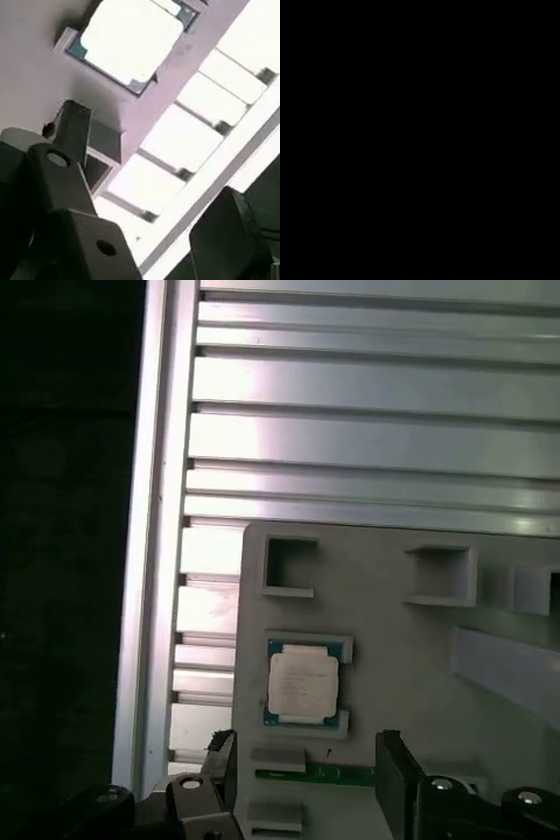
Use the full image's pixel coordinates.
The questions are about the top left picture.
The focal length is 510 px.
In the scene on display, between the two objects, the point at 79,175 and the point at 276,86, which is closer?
the point at 79,175

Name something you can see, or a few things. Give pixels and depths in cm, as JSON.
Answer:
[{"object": "cpu", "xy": [126, 30], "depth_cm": 26.9}]

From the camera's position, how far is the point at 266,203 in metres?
1.35

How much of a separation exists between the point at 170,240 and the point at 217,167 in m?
0.07

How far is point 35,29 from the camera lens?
11.10 inches

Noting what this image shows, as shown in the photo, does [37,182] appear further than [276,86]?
No

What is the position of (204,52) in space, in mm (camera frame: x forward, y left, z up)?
(292, -36, 48)

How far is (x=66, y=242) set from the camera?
8.8 cm

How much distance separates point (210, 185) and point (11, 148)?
235mm

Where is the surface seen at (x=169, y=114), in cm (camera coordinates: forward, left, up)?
(31.5, -1.7, 1.5)

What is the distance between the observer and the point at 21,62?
290mm

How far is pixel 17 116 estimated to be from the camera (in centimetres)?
30.4

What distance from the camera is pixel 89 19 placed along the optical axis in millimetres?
274

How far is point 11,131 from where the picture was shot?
0.424 feet

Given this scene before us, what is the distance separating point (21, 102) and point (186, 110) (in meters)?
0.10

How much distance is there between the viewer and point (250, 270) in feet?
0.42

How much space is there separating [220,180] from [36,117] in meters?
0.13

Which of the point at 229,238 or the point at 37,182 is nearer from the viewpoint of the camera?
the point at 37,182
